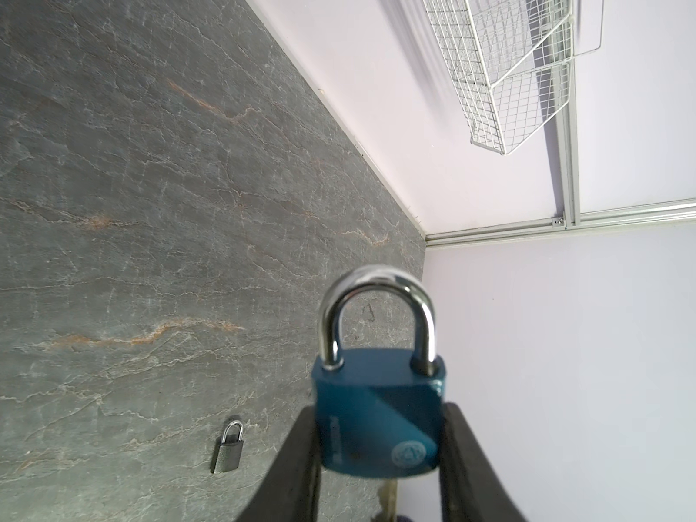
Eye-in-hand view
Weighing pixel [487, 198] against pixel [340, 149] for camera distance, the nearer is pixel [340, 149].
In camera coordinates, pixel [238, 277] has a depth of 40.2 cm.
The picture puts pixel [628, 140] at a depth of 48.9 cm.
Pixel [127, 338] sits 30.7 cm from the camera.
In the real scene, pixel [238, 277] and pixel [127, 338] are separated by 12.9 cm, point to point.
